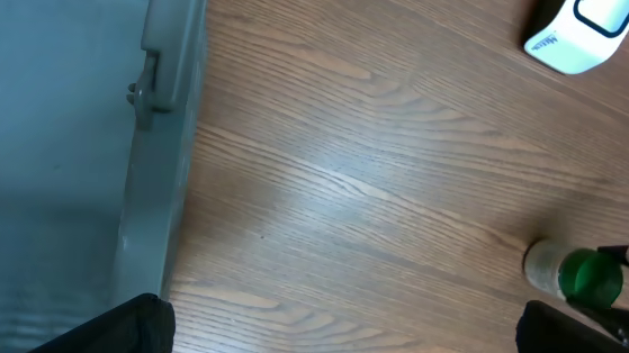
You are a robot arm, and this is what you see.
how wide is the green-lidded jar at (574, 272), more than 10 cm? No.
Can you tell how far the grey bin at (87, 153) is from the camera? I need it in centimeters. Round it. 36
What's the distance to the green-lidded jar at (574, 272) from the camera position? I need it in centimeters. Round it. 40
